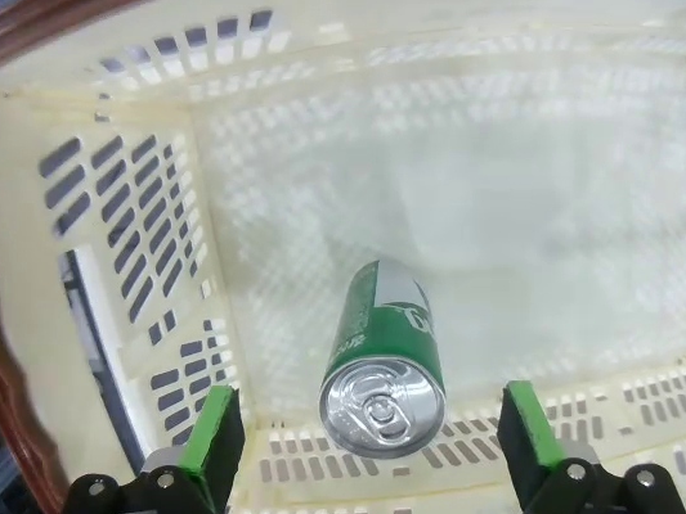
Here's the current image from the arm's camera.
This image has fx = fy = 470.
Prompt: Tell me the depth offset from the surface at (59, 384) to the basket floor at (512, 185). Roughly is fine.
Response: ~15 centimetres

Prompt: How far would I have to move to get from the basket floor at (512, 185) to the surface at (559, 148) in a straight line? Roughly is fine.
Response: ~4 centimetres

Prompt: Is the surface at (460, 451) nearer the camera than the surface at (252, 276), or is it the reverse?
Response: The surface at (460, 451)

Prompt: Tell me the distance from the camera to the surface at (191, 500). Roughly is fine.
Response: ~9 centimetres

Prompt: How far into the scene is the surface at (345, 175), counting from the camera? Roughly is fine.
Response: ~29 centimetres

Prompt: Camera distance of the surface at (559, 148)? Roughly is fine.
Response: ~27 centimetres

